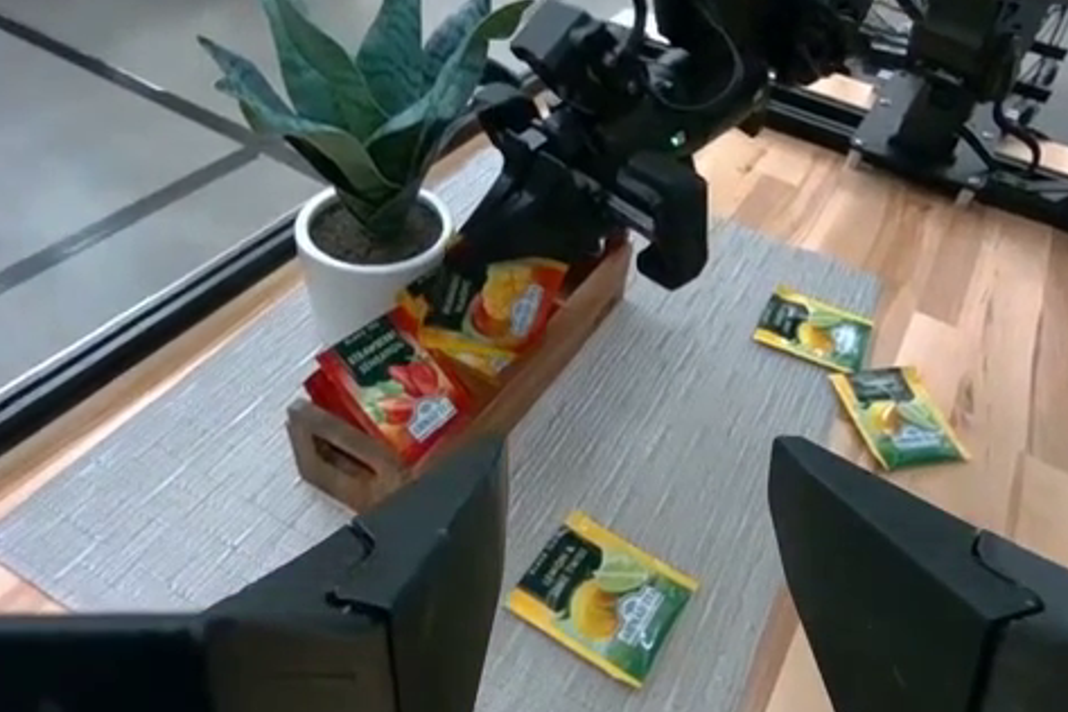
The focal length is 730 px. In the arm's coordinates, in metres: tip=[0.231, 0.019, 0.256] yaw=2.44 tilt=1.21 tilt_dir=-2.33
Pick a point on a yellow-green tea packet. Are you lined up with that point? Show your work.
Yellow-green tea packet: pixel (599, 595)
Going straight down, the gripper lands: below the image
Gap right in the image ≈ 0.031 m
Gap up in the image ≈ 0.123 m
Image right, in the arm's axes = (cos(yaw), sin(yaw)) = (cos(2.44), sin(2.44)) = (-0.764, 0.645)
Image up, in the arm's axes = (-sin(yaw), cos(yaw)) = (-0.645, -0.764)
Move = gap right · image right + gap up · image up = 0.031 · (-0.764, 0.645) + 0.123 · (-0.645, -0.764) = (-0.103, -0.074) m
Target = tip + move = (0.231, 0.019) + (-0.103, -0.074) = (0.128, -0.055) m
Length of the move = √((-0.103)² + (-0.074)²) = 0.127 m
Lined up (within 0.02 m)? 0.127 ≥ 0.02, so no
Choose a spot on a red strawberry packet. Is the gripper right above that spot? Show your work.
Red strawberry packet: pixel (394, 387)
Going straight down, the gripper lands: below the image
Gap right in the image ≈ -0.083 m
Gap up in the image ≈ 0.199 m
Image right, in the arm's axes = (cos(yaw), sin(yaw)) = (cos(2.44), sin(2.44)) = (-0.764, 0.645)
Image up, in the arm's axes = (-sin(yaw), cos(yaw)) = (-0.645, -0.764)
Move = gap right · image right + gap up · image up = -0.083 · (-0.764, 0.645) + 0.199 · (-0.645, -0.764) = (-0.065, -0.206) m
Target = tip + move = (0.231, 0.019) + (-0.065, -0.206) = (0.166, -0.187) m
Length of the move = √((-0.065)² + (-0.206)²) = 0.216 m
Lined up (within 0.02 m)? 0.216 ≥ 0.02, so no
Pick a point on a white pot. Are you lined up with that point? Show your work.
White pot: pixel (348, 290)
Going straight down, the gripper lands: below the image
Gap right in the image ≈ -0.124 m
Gap up in the image ≈ 0.272 m
Image right, in the arm's axes = (cos(yaw), sin(yaw)) = (cos(2.44), sin(2.44)) = (-0.764, 0.645)
Image up, in the arm's axes = (-sin(yaw), cos(yaw)) = (-0.645, -0.764)
Move = gap right · image right + gap up · image up = -0.124 · (-0.764, 0.645) + 0.272 · (-0.645, -0.764) = (-0.081, -0.288) m
Target = tip + move = (0.231, 0.019) + (-0.081, -0.288) = (0.150, -0.269) m
Length of the move = √((-0.081)² + (-0.288)²) = 0.299 m
Lined up (within 0.02 m)? 0.299 ≥ 0.02, so no
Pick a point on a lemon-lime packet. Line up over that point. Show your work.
Lemon-lime packet: pixel (811, 328)
Going straight down, the gripper lands: below the image
Gap right in the image ≈ 0.184 m
Gap up in the image ≈ 0.335 m
Image right, in the arm's axes = (cos(yaw), sin(yaw)) = (cos(2.44), sin(2.44)) = (-0.764, 0.645)
Image up, in the arm's axes = (-sin(yaw), cos(yaw)) = (-0.645, -0.764)
Move = gap right · image right + gap up · image up = 0.184 · (-0.764, 0.645) + 0.335 · (-0.645, -0.764) = (-0.357, -0.137) m
Target = tip + move = (0.231, 0.019) + (-0.357, -0.137) = (-0.126, -0.118) m
Length of the move = √((-0.357)² + (-0.137)²) = 0.382 m
Lined up to begin with (within 0.02 m)? 0.382 ≥ 0.02, so no
